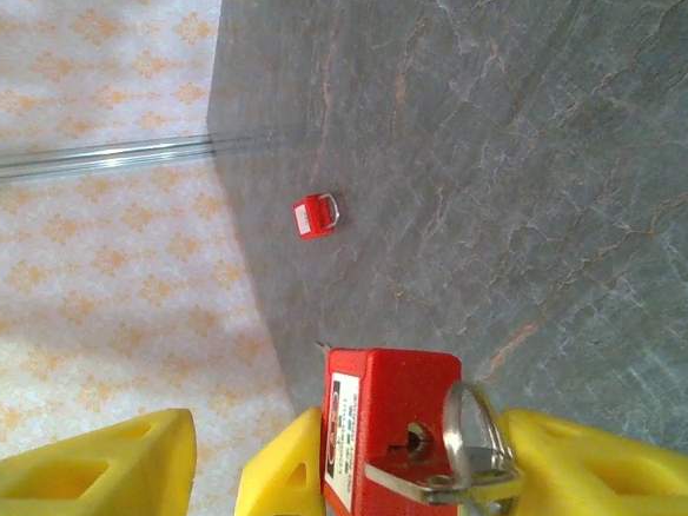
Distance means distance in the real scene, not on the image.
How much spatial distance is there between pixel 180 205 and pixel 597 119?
796 mm

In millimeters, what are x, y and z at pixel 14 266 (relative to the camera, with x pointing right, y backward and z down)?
(-533, -738, 14)

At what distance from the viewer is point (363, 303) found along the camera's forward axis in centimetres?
41.9

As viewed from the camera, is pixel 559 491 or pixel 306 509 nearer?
pixel 559 491

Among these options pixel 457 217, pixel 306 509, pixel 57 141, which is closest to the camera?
pixel 306 509

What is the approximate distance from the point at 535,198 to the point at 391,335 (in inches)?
7.68

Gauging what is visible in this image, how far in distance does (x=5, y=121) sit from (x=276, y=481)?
2.643ft

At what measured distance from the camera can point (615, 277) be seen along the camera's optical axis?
19.4cm

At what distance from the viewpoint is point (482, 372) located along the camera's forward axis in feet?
0.95

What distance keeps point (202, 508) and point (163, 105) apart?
0.66 m

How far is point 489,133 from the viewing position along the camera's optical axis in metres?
0.24

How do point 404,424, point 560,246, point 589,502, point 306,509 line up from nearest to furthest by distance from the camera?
1. point 589,502
2. point 404,424
3. point 306,509
4. point 560,246

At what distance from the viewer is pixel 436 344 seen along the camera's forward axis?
32.8cm

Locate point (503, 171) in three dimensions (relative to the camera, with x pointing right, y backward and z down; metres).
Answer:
(0.082, -0.237, -0.045)

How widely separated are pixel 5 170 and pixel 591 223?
2.915 ft

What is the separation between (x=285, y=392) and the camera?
82.0 cm

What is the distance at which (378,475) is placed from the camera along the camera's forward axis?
83mm

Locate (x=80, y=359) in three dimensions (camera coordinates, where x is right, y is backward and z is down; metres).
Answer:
(-0.419, -0.727, 0.162)

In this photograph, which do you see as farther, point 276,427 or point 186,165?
point 186,165

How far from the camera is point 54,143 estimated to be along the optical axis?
0.78 m

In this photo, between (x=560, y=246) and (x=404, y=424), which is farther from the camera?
(x=560, y=246)

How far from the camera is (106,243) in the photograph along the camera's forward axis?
0.80 meters

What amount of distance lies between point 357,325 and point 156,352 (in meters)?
0.47
